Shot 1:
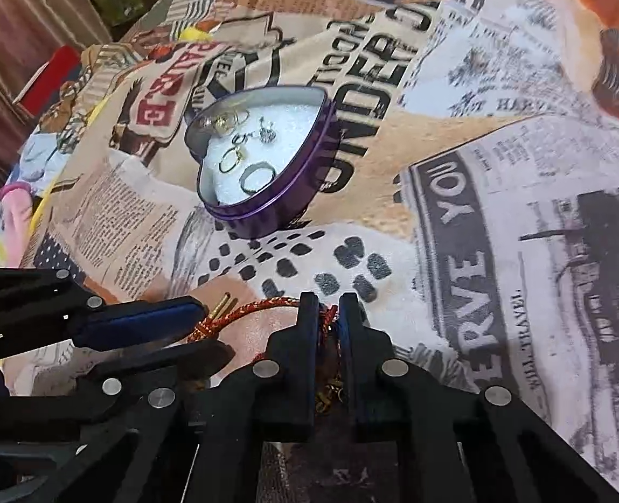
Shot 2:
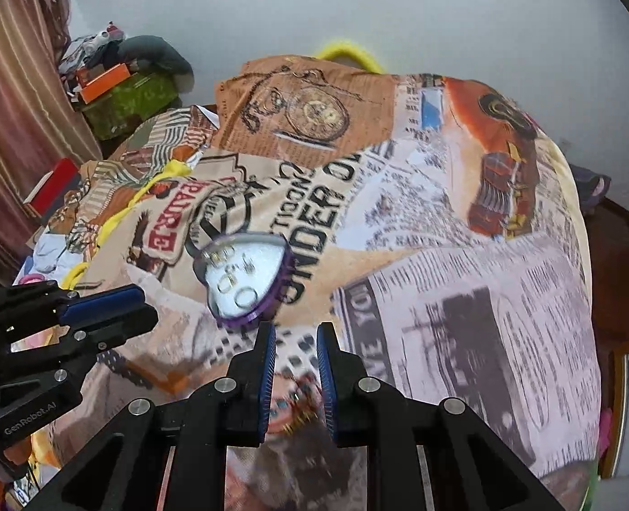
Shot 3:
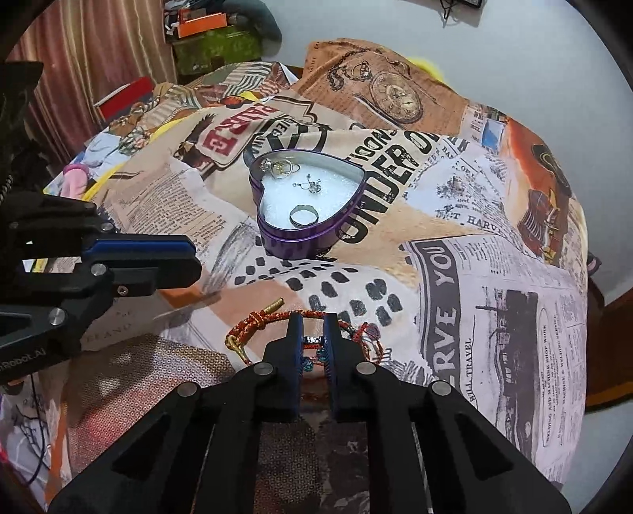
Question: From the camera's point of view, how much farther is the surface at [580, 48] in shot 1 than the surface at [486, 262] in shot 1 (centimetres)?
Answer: 7.6

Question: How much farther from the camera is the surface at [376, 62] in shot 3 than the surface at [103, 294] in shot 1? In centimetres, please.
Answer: 18.5

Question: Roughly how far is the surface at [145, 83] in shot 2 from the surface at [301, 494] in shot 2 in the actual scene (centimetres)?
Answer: 174.9

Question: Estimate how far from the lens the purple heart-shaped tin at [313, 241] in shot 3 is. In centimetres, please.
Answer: 17.8

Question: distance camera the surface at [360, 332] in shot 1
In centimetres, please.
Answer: 9.9

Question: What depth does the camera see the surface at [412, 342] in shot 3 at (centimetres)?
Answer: 12.1

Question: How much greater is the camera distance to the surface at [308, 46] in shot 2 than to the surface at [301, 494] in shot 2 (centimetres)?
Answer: 94.4

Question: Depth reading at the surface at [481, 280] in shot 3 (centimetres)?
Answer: 14.3

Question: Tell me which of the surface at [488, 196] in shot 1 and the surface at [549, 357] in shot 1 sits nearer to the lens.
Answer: surface at [549, 357] in shot 1

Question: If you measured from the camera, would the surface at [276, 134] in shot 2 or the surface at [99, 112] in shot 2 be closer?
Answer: surface at [276, 134] in shot 2

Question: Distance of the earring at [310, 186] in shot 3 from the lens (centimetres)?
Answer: 20.1

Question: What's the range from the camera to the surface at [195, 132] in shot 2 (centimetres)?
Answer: 84.7

